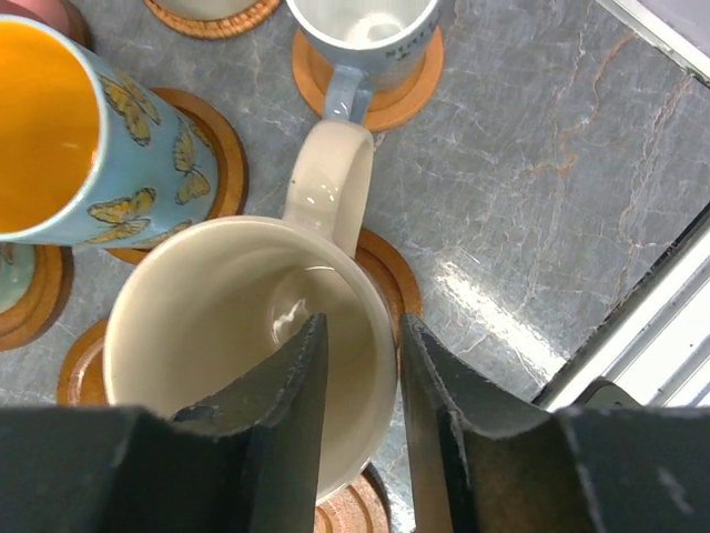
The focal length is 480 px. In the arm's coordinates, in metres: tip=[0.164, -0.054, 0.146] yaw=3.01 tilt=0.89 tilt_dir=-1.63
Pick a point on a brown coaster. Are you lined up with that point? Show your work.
Brown coaster: pixel (2, 332)
Spot straight below the gripper: (387, 298)
Error right in the picture: about -0.243 m
Error up in the picture: about -0.022 m
Picture right, in the arm's axes = (cos(yaw), sin(yaw)) = (cos(3.01), sin(3.01)) = (-0.991, 0.131)
Picture up, in the arm's axes = (-sin(yaw), cos(yaw)) = (-0.131, -0.991)
Move = error right * picture right + error up * picture up = -0.243 * (-0.991, 0.131) + (-0.022) * (-0.131, -0.991) = (0.244, -0.010) m
Goal = tip + move = (0.164, -0.054) + (0.244, -0.010) = (0.408, -0.064) m
Distance to move = sqrt(0.244^2 + (-0.010)^2) = 0.244 m
Lined up (within 0.02 m)? 0.244 >= 0.02, so no
